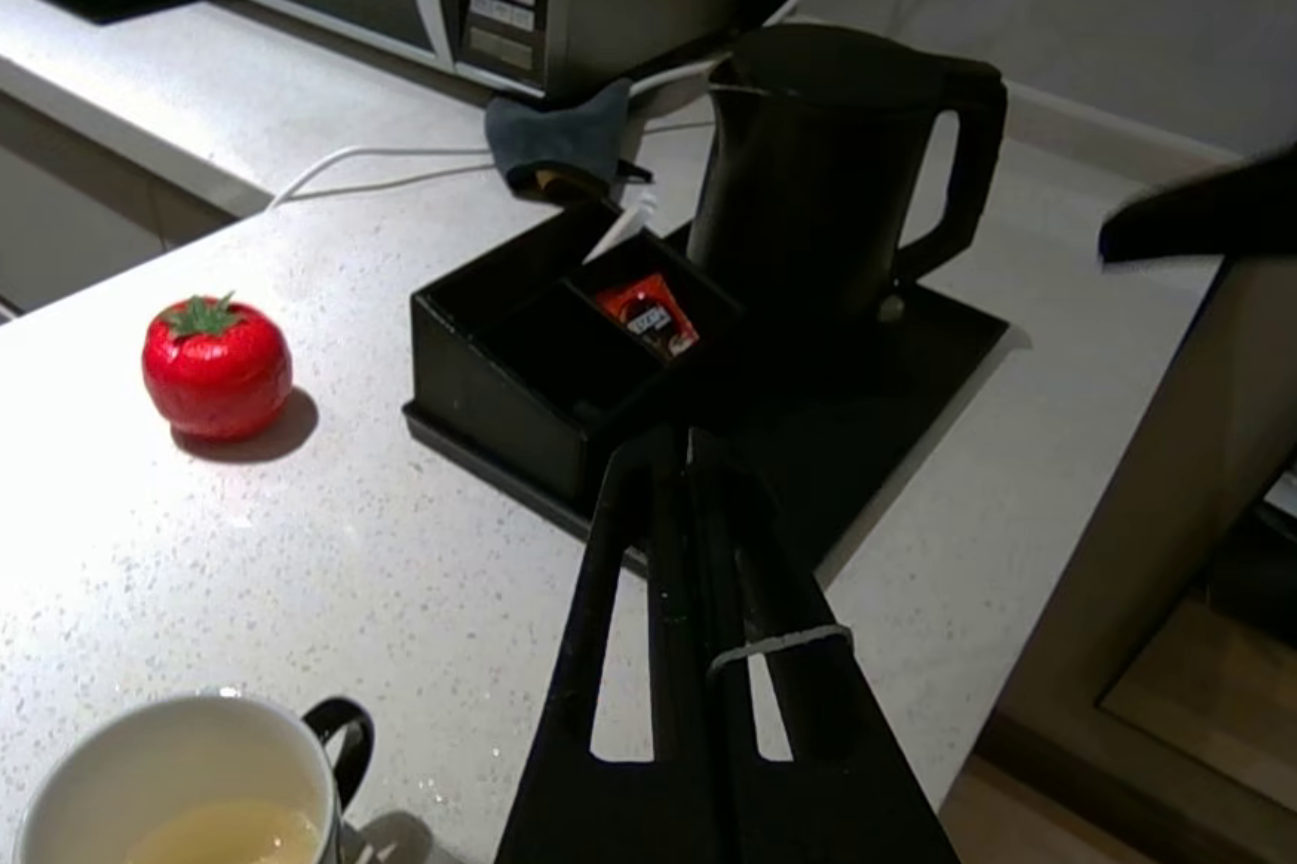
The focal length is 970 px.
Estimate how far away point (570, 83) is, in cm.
81.0
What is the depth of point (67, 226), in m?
1.021
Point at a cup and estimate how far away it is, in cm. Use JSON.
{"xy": [177, 839], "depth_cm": 33.7}
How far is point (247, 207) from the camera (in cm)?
75.4
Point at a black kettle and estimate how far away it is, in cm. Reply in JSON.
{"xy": [830, 97], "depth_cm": 49.3}
